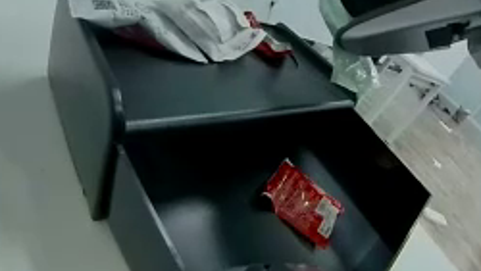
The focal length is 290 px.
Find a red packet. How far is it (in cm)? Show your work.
Location: (303, 202)
Endpoints: (271, 178), (332, 230)
Size in pixels = sqrt((332 - 271)^2 + (230 - 178)^2) = 80 px
Real size ≈ 6.6 cm
Distance from the camera = focal length * real size / size in pixels = 290 * 6.6 / 80 = 23.9 cm
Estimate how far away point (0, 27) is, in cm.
22.0
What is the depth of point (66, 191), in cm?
15.5
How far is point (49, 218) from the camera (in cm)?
13.8
